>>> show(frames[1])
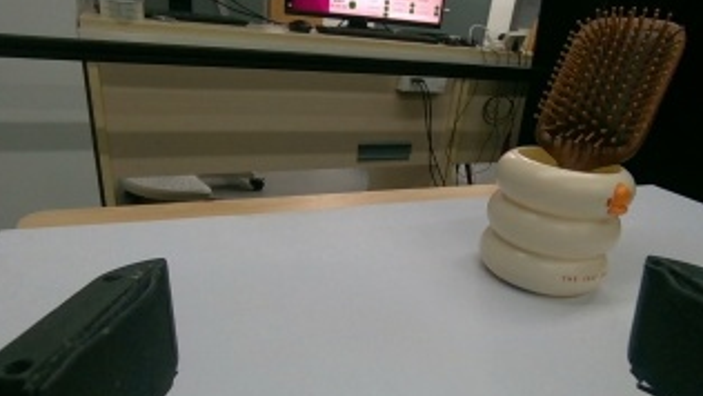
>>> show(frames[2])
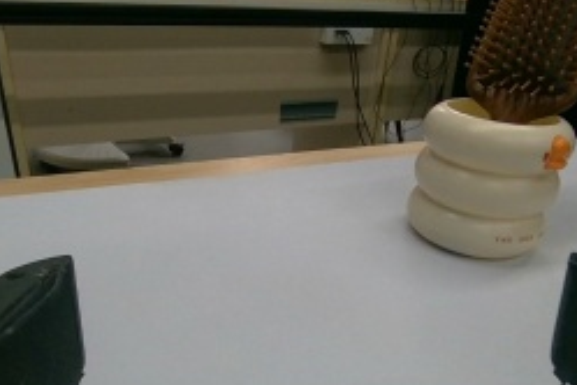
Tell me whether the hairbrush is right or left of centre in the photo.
Right
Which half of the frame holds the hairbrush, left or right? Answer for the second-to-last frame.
Right
